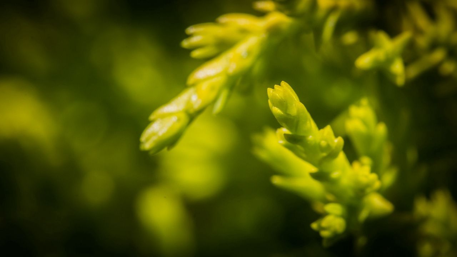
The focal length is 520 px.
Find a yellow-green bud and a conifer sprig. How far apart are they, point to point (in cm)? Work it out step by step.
Yellow-green bud: at (163, 132), depth ≈ 4.2 cm
Conifer sprig: at (321, 167), depth ≈ 3.9 cm
Difference across the image ≈ 1.3 cm
Depth difference = 4.2 - 3.9 = 0.3 cm
Total distance = √(difference across the image² + depth difference²) = √(1.3² + 0.3²) = 1.3 cm
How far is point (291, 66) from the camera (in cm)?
5.3
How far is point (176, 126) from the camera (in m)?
0.042
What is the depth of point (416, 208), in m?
0.048
